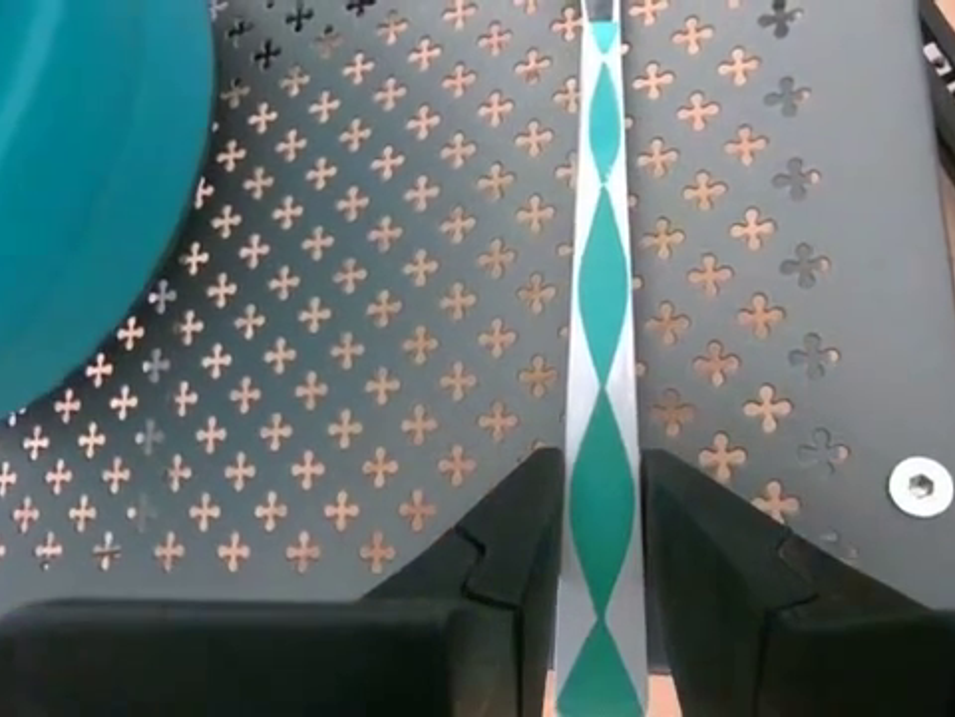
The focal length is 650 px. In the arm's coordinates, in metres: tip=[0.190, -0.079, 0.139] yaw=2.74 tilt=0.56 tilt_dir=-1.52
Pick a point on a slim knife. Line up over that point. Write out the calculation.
Slim knife: pixel (593, 359)
Going straight down, the gripper lands at: (614, 472)
Gap right in the picture ≈ -0.003 m
Gap up in the picture ≈ 0.019 m
Picture right, in the arm's axes = (cos(yaw), sin(yaw)) = (cos(2.74), sin(2.74)) = (-0.920, 0.391)
Picture up, in the arm's axes = (-sin(yaw), cos(yaw)) = (-0.391, -0.920)
Move = gap right × picture right + gap up × picture up = -0.003 × (-0.920, 0.391) + 0.019 × (-0.391, -0.920) = (-0.005, -0.019) m
Target = tip + move = (0.190, -0.079) + (-0.005, -0.019) = (0.185, -0.098) m
Length of the move = √((-0.005)² + (-0.019)²) = 0.01965 m
Lined up before moving (within 0.02 m)? 0.01965 < 0.02, so yes
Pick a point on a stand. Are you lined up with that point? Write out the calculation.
Stand: pixel (757, 259)
Going straight down, the gripper lands at: (614, 472)
Gap right in the picture ≈ 0.026 m
Gap up in the picture ≈ 0.037 m
Picture right, in the arm's axes = (cos(yaw), sin(yaw)) = (cos(2.74), sin(2.74)) = (-0.920, 0.391)
Picture up, in the arm's axes = (-sin(yaw), cos(yaw)) = (-0.391, -0.920)
Move = gap right × picture right + gap up × picture up = 0.026 × (-0.920, 0.391) + 0.037 × (-0.391, -0.920) = (-0.038, -0.024) m
Target = tip + move = (0.190, -0.079) + (-0.038, -0.024) = (0.152, -0.103) m
Length of the move = √((-0.038)² + (-0.024)²) = 0.045 m
Lined up (within 0.02 m)? 0.045 ≥ 0.02, so no
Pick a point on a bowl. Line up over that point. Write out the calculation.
Bowl: pixel (40, 200)
Going straight down, the gripper lands at: (614, 472)
Gap right in the picture ≈ -0.083 m
Gap up in the picture ≈ 0.041 m
Picture right, in the arm's axes = (cos(yaw), sin(yaw)) = (cos(2.74), sin(2.74)) = (-0.920, 0.391)
Picture up, in the arm's axes = (-sin(yaw), cos(yaw)) = (-0.391, -0.920)
Move = gap right × picture right + gap up × picture up = -0.083 × (-0.920, 0.391) + 0.041 × (-0.391, -0.920) = (0.060, -0.070) m
Target = tip + move = (0.190, -0.079) + (0.060, -0.070) = (0.250, -0.149) m
Length of the move = √(0.060² + (-0.070)²) = 0.092 m
Lined up before moving (within 0.02 m)? 0.092 ≥ 0.02, so no
